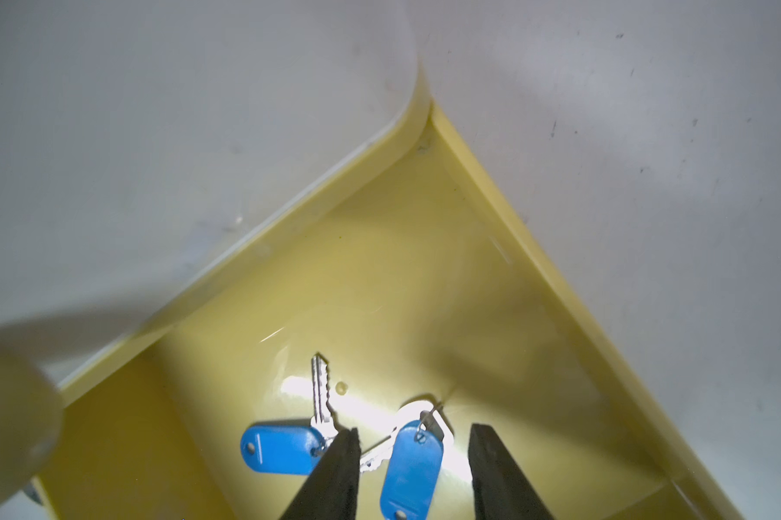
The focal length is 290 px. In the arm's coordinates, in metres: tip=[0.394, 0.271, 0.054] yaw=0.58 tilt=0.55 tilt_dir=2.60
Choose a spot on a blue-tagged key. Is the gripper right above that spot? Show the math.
Blue-tagged key: pixel (413, 472)
Spot straight below the gripper: (415, 391)
Offset right in the image ≈ -0.001 m
Offset up in the image ≈ -0.034 m
Image right, in the arm's axes = (cos(yaw), sin(yaw)) = (cos(0.58), sin(0.58)) = (0.836, 0.548)
Image up, in the arm's axes = (-sin(yaw), cos(yaw)) = (-0.548, 0.836)
Move = offset right * image right + offset up * image up = -0.001 * (0.836, 0.548) + (-0.034) * (-0.548, 0.836) = (0.018, -0.029) m
New position = tip + move = (0.394, 0.271) + (0.018, -0.029) = (0.412, 0.242) m
Length of the move = sqrt(0.018^2 + (-0.029)^2) = 0.034 m
Lined up (within 0.02 m)? 0.034 >= 0.02, so no
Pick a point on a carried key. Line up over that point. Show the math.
Carried key: pixel (280, 448)
Spot straight below the gripper: (415, 391)
Offset right in the image ≈ -0.067 m
Offset up in the image ≈ -0.033 m
Image right, in the arm's axes = (cos(yaw), sin(yaw)) = (cos(0.58), sin(0.58)) = (0.836, 0.548)
Image up, in the arm's axes = (-sin(yaw), cos(yaw)) = (-0.548, 0.836)
Move = offset right * image right + offset up * image up = -0.067 * (0.836, 0.548) + (-0.033) * (-0.548, 0.836) = (-0.038, -0.064) m
New position = tip + move = (0.394, 0.271) + (-0.038, -0.064) = (0.356, 0.207) m
Length of the move = sqrt((-0.038)^2 + (-0.064)^2) = 0.074 m
Lined up already (within 0.02 m)? 0.074 >= 0.02, so no
